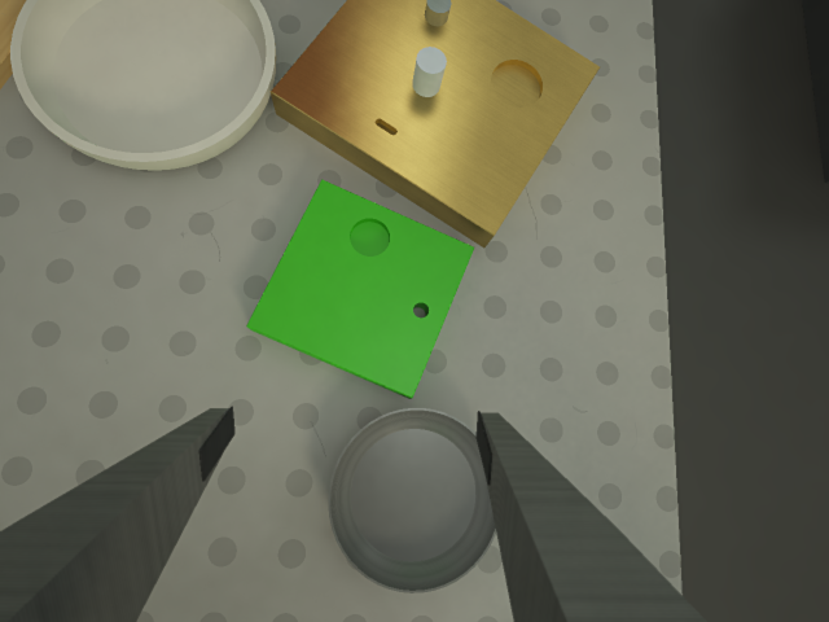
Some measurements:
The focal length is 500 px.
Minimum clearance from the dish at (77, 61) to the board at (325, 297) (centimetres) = 4.9
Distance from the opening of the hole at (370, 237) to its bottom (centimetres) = 0.5
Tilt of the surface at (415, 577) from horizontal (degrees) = 47
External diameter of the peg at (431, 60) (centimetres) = 1.6
